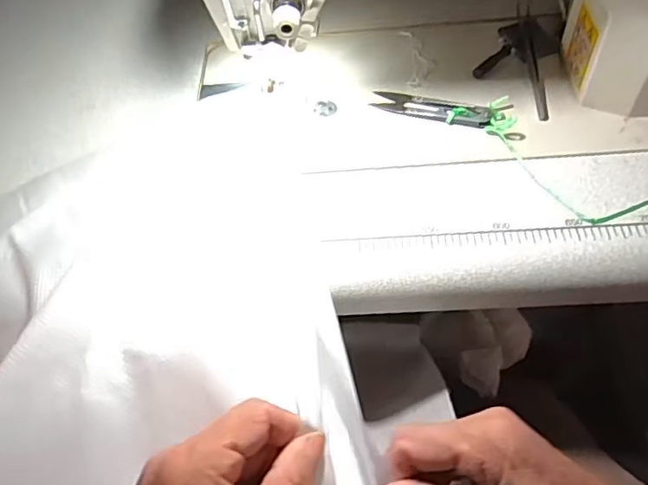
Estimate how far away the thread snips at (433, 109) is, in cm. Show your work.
Opposite edges: (370, 103), (505, 117)
True size: about 11.2 cm
Apparent size = sqrt((505 - 370)^2 + (117 - 103)^2) = 136 px
Focal length: about 570 px
Depth = focal length * true size / apparent size = 570 * 11.2 / 136 = 46.9 cm
